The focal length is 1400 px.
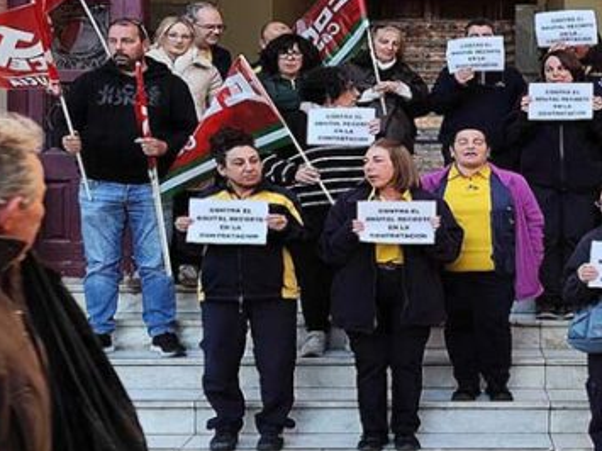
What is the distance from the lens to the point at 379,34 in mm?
9512

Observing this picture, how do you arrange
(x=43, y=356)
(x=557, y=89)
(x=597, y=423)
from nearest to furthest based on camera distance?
(x=43, y=356) → (x=597, y=423) → (x=557, y=89)

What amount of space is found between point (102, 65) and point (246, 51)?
837 cm

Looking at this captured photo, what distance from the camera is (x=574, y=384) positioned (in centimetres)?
871

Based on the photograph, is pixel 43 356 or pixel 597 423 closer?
pixel 43 356

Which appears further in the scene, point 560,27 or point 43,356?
point 560,27

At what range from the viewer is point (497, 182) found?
837 cm

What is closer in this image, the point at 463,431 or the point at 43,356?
the point at 43,356

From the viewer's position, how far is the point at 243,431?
8.41 metres

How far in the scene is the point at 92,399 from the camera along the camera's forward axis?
3.04m

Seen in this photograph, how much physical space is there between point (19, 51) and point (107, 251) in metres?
1.38

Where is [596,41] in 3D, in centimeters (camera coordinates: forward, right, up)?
(933, 198, 124)

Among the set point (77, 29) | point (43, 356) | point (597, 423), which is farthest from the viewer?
point (77, 29)

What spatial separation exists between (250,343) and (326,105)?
167cm

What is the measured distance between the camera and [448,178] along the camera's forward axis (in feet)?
27.8

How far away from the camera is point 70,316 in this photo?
3116 mm

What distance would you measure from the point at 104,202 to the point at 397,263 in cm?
220

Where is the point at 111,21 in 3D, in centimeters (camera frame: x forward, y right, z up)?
(1049, -140, 151)

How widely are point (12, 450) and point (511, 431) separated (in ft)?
19.4

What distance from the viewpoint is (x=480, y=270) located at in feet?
27.0

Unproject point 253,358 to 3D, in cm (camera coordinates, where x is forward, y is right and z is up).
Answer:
(891, -30, -85)

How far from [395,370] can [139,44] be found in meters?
2.82

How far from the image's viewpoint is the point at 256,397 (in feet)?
28.6
